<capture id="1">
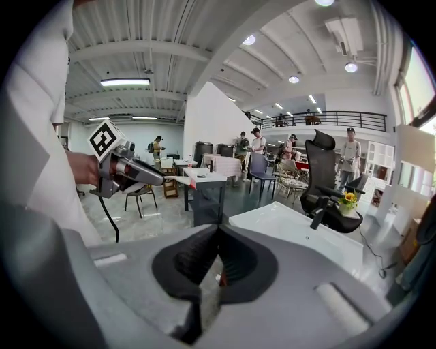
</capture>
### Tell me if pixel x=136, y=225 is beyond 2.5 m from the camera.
no

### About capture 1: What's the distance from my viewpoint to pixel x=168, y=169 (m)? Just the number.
2.18

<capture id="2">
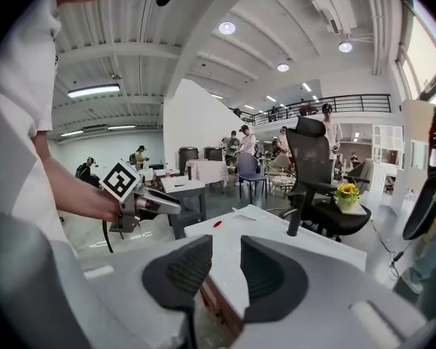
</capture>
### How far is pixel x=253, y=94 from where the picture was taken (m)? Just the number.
6.06

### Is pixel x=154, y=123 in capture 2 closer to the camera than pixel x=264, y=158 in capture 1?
no

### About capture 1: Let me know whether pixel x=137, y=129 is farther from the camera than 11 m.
no

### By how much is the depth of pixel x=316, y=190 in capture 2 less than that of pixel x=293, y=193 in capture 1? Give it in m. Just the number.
1.65

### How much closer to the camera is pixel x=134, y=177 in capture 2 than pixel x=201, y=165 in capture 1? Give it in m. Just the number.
2.34

